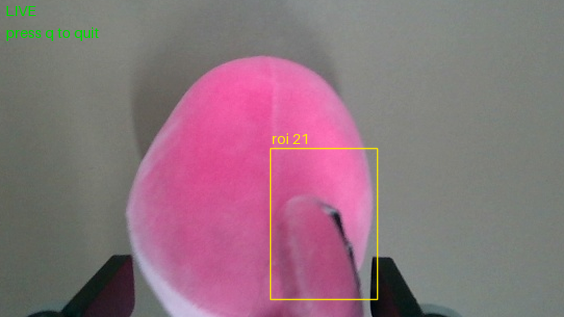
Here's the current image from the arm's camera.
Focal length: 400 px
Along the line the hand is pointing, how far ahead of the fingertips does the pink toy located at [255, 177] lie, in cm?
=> 3.1
